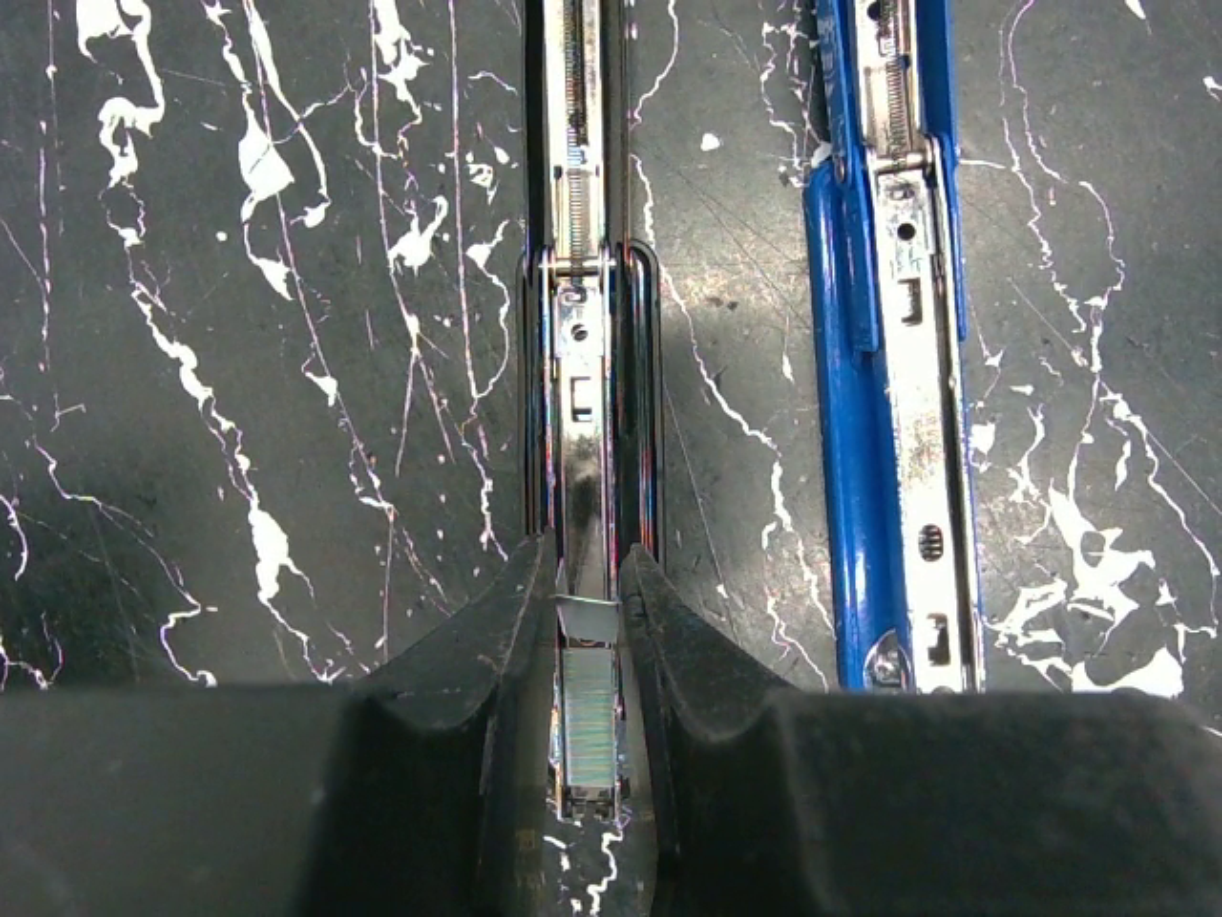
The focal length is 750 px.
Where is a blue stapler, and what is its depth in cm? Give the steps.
Pixel: (881, 195)
Edge pixels: (817, 350), (960, 342)
Apparent span = √((960 - 817)² + (350 - 342)²) = 143 px
Physical span ≈ 3.4 cm
Distance from the camera = focal length × physical span / apparent span = 750 × 3.4 / 143 = 17.8 cm
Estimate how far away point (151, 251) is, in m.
0.212
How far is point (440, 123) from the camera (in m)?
0.198
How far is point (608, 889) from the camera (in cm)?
22.6
